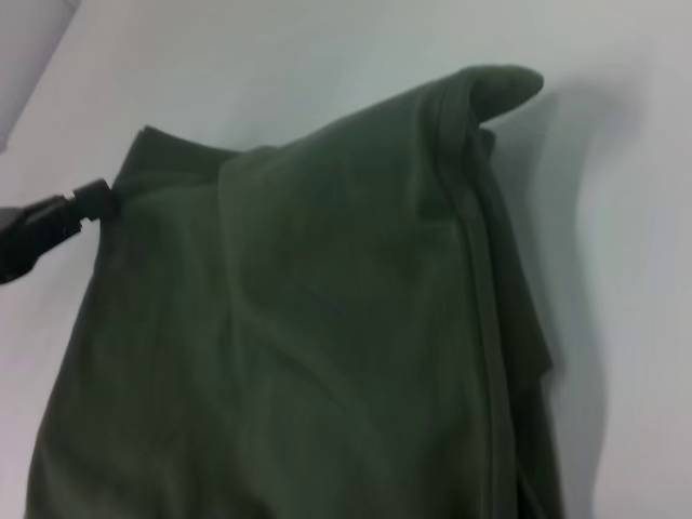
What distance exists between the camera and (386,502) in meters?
0.23

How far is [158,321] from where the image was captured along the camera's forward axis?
351mm

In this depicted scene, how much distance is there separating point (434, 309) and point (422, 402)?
3.5 centimetres

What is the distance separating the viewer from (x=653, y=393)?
202 mm

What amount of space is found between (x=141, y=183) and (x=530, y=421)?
265 millimetres

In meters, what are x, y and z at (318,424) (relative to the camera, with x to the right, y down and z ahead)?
(-0.013, 0.064, 0.257)

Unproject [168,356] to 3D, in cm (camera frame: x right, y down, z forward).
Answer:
(-9.4, 4.8, 33.6)

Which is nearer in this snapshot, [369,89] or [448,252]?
[448,252]

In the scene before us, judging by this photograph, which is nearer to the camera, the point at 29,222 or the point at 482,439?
the point at 482,439

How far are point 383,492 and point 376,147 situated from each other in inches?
5.30

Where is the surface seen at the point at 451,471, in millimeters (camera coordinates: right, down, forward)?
(33, 70, 221)

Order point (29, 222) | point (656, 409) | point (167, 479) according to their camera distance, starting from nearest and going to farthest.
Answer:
1. point (656, 409)
2. point (167, 479)
3. point (29, 222)

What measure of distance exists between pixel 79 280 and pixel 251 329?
0.25 m

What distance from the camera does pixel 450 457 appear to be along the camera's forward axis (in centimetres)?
22.2

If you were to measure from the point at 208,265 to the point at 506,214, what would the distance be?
159 millimetres

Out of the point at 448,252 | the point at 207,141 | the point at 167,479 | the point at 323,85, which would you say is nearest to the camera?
the point at 448,252

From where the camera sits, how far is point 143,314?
360 millimetres

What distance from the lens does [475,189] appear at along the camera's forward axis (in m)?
0.26

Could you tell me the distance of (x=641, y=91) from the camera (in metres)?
0.26

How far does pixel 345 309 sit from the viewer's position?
0.877 ft

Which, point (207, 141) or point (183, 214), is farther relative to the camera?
point (207, 141)

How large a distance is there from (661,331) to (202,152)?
0.27 meters

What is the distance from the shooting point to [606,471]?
0.20m
